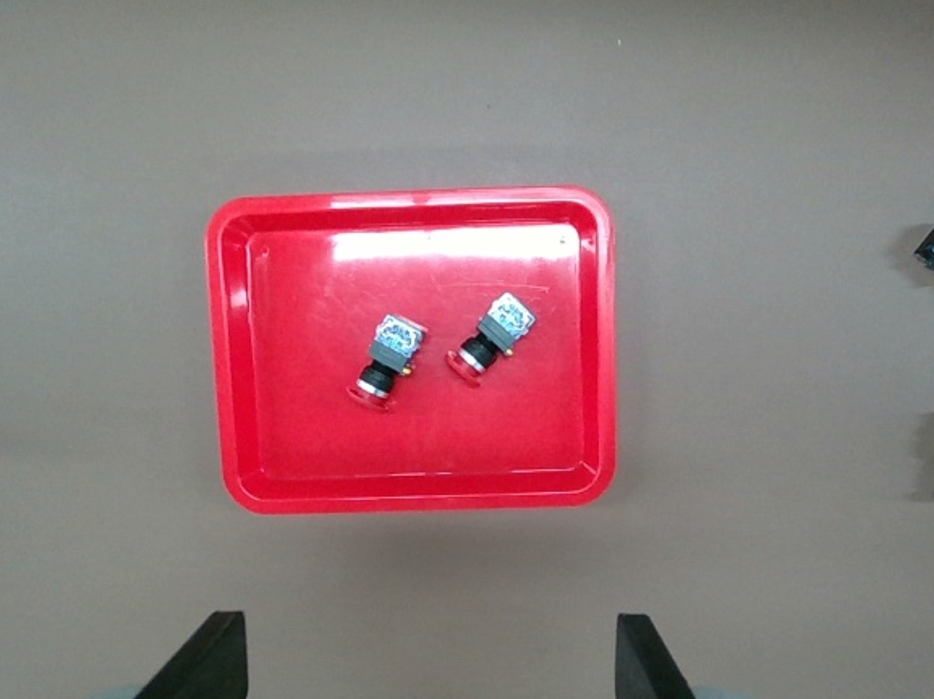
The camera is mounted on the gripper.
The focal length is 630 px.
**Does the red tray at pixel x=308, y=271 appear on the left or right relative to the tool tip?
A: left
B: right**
A

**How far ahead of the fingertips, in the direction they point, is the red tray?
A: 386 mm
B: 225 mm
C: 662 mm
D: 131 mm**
A

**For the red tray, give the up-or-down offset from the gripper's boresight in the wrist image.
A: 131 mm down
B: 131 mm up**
B

